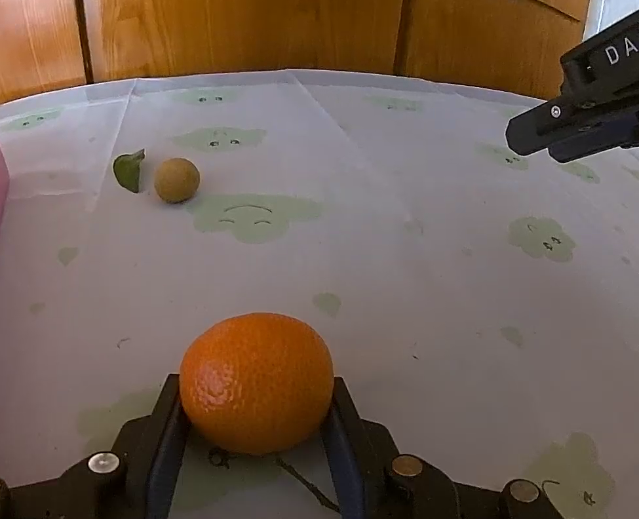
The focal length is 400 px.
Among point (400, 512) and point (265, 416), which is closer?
point (400, 512)

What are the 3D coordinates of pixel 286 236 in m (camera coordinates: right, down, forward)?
(-0.016, -0.011, 0.194)

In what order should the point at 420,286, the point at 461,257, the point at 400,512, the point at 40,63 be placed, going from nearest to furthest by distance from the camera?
the point at 400,512 < the point at 420,286 < the point at 461,257 < the point at 40,63

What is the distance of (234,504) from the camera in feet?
0.309

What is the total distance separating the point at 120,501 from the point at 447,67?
23.76 inches

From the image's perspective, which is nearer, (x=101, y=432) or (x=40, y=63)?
(x=101, y=432)

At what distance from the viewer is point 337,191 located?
233mm

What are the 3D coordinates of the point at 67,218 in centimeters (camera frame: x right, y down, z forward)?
(-13.1, -2.4, 18.2)

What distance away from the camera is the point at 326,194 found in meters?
0.229

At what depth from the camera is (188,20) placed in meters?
0.382

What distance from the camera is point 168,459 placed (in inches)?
3.08

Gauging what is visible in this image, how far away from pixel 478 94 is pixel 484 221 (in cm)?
34.8

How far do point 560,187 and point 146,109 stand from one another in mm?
365

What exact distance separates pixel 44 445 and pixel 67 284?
76mm

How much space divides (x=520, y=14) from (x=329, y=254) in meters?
0.576

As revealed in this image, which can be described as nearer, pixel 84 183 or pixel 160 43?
pixel 84 183

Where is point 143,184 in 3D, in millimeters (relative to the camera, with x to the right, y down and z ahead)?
(-101, -45, 215)

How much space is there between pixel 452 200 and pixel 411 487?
206 mm

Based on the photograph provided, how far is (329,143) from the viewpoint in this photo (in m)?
0.283

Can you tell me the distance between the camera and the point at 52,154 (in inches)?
9.24

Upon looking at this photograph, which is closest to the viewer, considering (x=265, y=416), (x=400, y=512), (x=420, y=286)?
(x=400, y=512)

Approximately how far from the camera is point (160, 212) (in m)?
0.196

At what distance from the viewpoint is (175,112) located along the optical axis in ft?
0.997
